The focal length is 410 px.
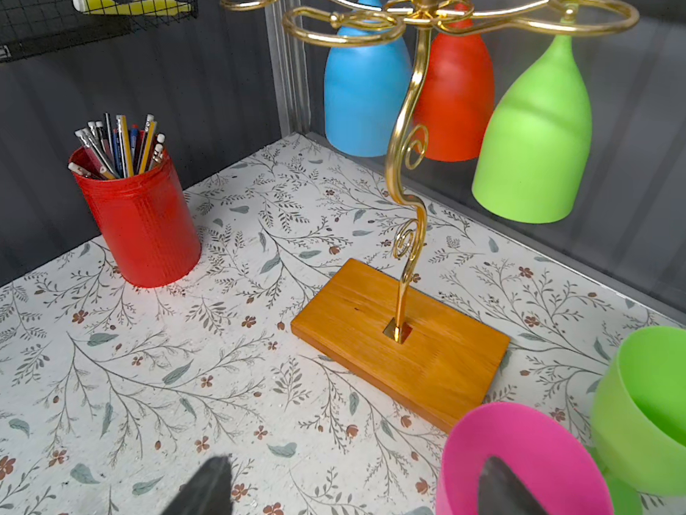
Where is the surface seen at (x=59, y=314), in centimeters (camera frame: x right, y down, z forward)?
(-34.4, 6.4, 51.2)

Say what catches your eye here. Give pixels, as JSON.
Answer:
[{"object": "pink glass", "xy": [520, 471]}]

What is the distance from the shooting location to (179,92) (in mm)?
653

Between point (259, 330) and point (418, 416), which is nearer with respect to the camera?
point (418, 416)

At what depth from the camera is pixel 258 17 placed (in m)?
0.693

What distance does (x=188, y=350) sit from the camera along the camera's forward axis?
18.51 inches

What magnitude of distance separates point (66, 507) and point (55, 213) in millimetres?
391

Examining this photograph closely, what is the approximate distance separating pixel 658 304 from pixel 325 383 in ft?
1.354

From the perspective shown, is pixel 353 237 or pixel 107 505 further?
pixel 353 237

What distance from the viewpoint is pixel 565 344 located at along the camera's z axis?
45.8 centimetres

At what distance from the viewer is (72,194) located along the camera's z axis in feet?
1.987

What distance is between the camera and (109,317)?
1.665 feet

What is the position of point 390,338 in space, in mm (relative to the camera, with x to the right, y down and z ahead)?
(52, 82, 450)

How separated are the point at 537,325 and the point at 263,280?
340 mm

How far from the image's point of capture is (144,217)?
1.540 ft

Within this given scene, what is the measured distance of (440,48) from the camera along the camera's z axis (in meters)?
0.350

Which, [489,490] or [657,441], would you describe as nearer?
[489,490]

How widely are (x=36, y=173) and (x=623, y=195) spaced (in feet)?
2.479
